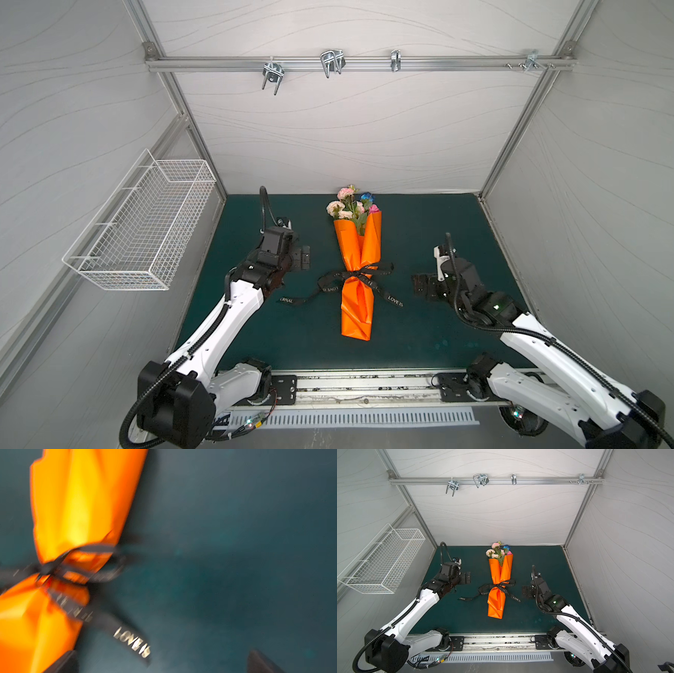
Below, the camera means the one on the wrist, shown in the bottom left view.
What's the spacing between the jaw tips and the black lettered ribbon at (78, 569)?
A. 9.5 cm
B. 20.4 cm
B

